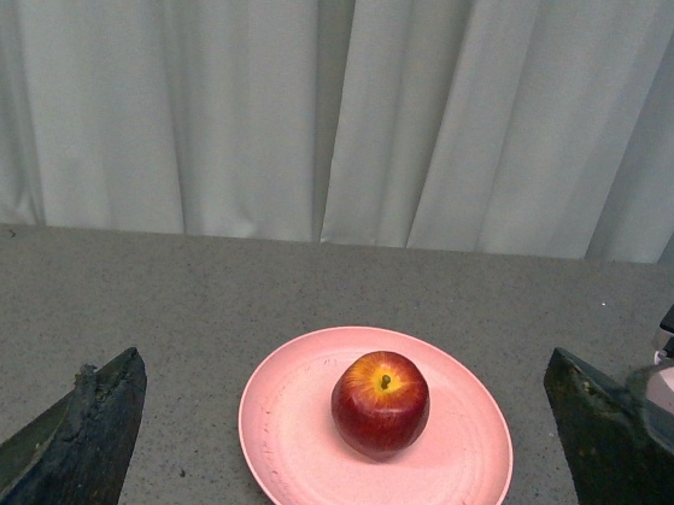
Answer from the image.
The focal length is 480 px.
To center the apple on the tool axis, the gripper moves 5.6 cm to the right and 19.8 cm down.
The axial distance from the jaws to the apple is 19.6 cm.
